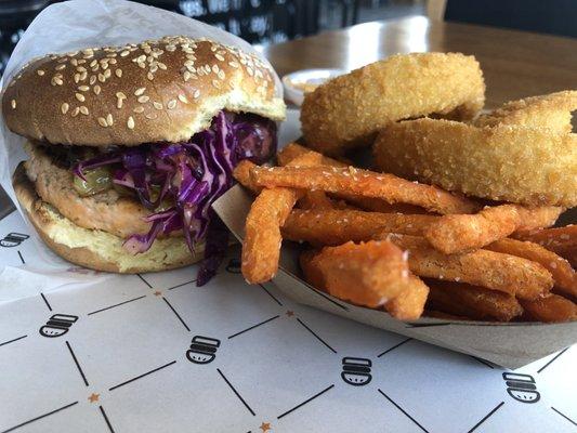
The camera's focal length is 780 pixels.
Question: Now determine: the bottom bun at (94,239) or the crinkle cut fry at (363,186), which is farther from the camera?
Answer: bottom bun

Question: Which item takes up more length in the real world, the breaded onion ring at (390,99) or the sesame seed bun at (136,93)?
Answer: sesame seed bun

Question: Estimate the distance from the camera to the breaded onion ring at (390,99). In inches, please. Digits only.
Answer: 12

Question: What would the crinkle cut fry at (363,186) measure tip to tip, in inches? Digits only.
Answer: 3

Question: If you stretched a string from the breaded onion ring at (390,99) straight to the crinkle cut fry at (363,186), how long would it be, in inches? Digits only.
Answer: 2

